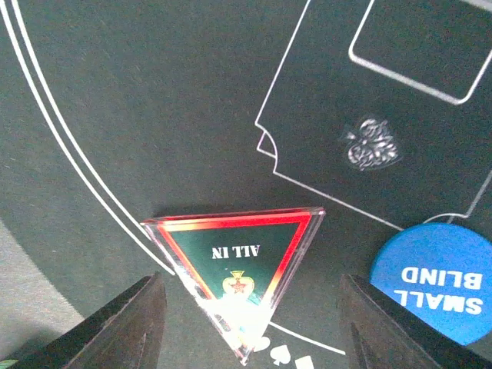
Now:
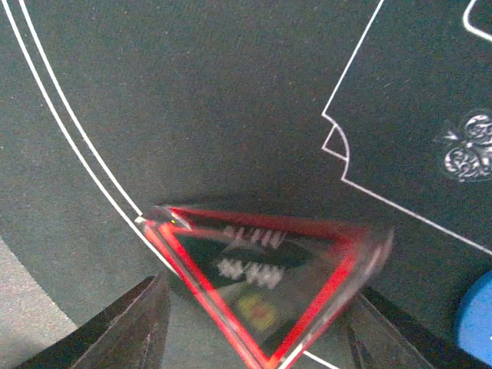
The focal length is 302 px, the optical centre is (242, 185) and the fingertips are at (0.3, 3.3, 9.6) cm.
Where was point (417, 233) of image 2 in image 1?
[334, 211]
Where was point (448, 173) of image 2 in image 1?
[351, 164]
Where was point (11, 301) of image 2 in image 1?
[18, 287]
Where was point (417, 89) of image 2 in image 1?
[322, 103]
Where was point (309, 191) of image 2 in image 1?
[249, 182]
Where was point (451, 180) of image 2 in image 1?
[354, 169]
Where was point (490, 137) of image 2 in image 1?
[378, 136]
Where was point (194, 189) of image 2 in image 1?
[164, 185]
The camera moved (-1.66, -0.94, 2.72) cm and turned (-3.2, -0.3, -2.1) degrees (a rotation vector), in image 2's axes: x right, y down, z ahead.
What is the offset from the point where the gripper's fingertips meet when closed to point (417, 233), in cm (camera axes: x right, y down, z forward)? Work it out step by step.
In image 1: (334, 211)
Lens distortion: small
Without the rotation = (334, 211) rotated by (3.2, 0.3, 2.1) degrees = (335, 197)
Disparity in x = 335 - 417 = -82 px
Pixels from centre = 335 - 242 = 93 px
Depth = (focal length * move right - pixels from centre * move ahead) / disparity = (302 * (-1.66) - 93 * 2.72) / (-82) = (-501.32 - 252.96) / (-82) = -754.28 / (-82) = 9.2 cm
Right of the camera = (x - centre x) * depth / focal length = (417 - 242) * 9.2 / 302 = 5.3 cm
Down from the camera = (y - centre y) * depth / focal length = (233 - 185) * 9.2 / 302 = 1.5 cm
From the fingertips = (right, down, depth) - fingertips = (5.3, 1.5, 9.2) - (0.3, 3.3, 9.6) = (5.0, -1.8, -0.4) cm
Between the fingers? no
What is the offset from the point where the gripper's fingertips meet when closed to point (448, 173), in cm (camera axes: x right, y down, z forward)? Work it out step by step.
In image 1: (351, 164)
Lens distortion: small
Without the rotation = (351, 164) rotated by (3.2, 0.3, 2.1) degrees = (354, 151)
Disparity in x = 354 - 448 = -94 px
Pixels from centre = 354 - 242 = 112 px
Depth = (focal length * move right - pixels from centre * move ahead) / disparity = (302 * (-1.66) - 112 * 2.72) / (-94) = (-501.32 - 304.64) / (-94) = -805.96 / (-94) = 8.6 cm
Right of the camera = (x - centre x) * depth / focal length = (448 - 242) * 8.6 / 302 = 5.9 cm
Down from the camera = (y - centre y) * depth / focal length = (173 - 185) * 8.6 / 302 = -0.3 cm
From the fingertips = (right, down, depth) - fingertips = (5.9, -0.3, 8.6) - (0.3, 3.3, 9.6) = (5.6, -3.6, -1.0) cm
Between the fingers? no
